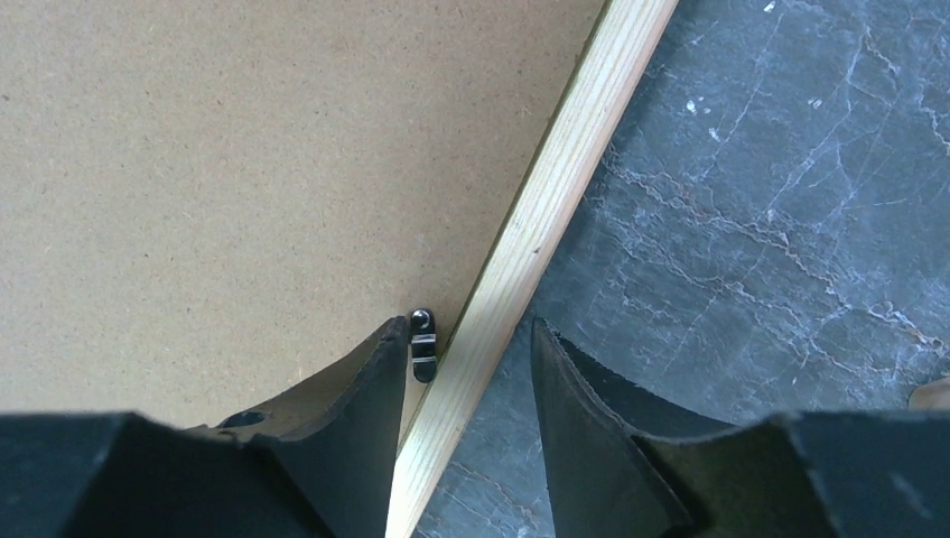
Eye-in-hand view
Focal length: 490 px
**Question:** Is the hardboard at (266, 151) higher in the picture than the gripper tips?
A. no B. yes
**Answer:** B

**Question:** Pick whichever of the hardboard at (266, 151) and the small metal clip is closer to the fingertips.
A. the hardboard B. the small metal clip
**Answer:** B

